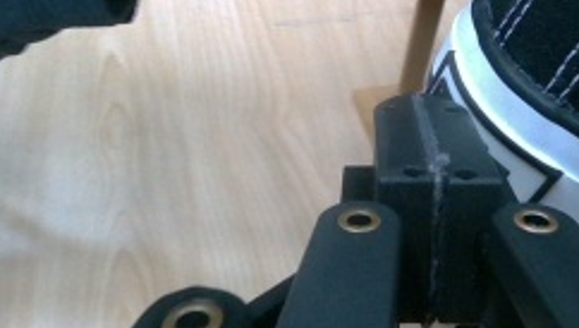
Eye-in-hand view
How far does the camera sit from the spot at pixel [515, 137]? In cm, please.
11.5 cm
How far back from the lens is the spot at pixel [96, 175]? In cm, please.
37.0 cm
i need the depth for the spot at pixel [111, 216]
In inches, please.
13.8 in
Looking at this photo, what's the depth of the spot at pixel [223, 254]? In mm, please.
335 mm
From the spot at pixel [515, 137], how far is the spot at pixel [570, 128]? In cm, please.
1.8 cm
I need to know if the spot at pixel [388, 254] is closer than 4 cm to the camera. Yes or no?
no
